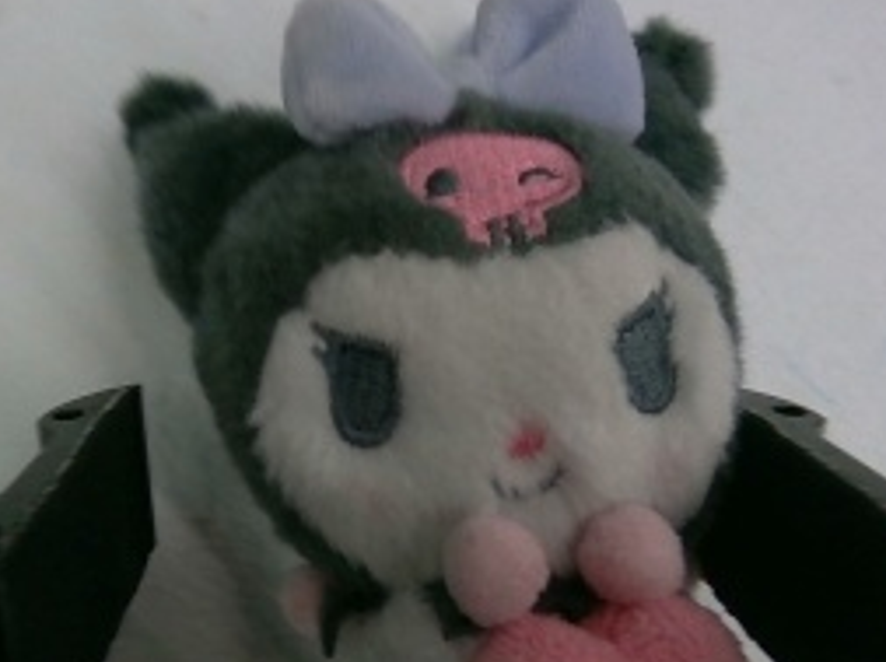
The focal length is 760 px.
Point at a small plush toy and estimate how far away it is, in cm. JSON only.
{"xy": [443, 271], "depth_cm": 7.3}
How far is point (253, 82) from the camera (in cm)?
13.5
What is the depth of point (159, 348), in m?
0.122
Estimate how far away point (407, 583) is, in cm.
7.7
